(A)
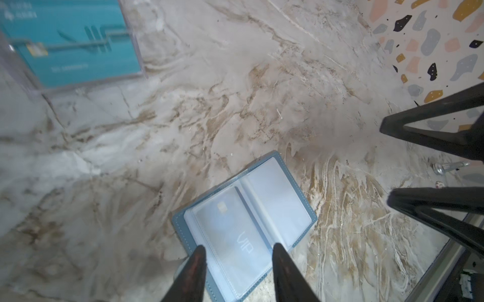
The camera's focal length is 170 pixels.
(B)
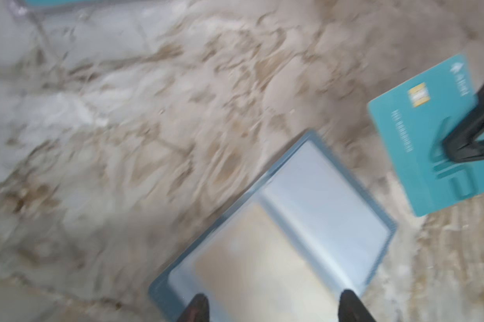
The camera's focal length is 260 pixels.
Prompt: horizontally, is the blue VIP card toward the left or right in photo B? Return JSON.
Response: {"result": "right"}

